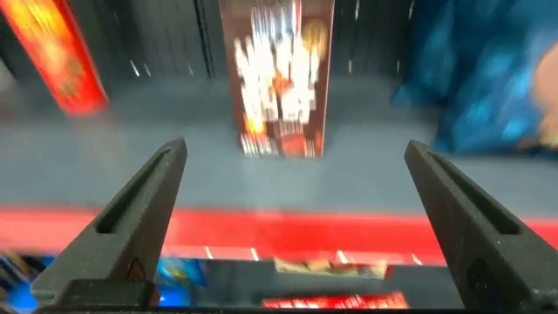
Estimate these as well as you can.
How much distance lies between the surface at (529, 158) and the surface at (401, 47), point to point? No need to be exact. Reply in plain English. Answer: Straight-line distance, the surface at (529, 158) to the surface at (401, 47): 0.23 m.
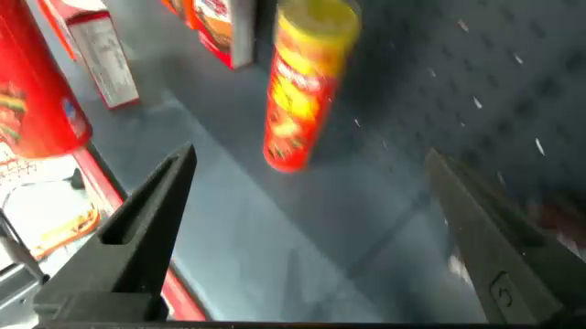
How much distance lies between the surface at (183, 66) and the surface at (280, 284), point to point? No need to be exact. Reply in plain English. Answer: Straight-line distance, the surface at (183, 66) to the surface at (280, 284): 0.38 m.
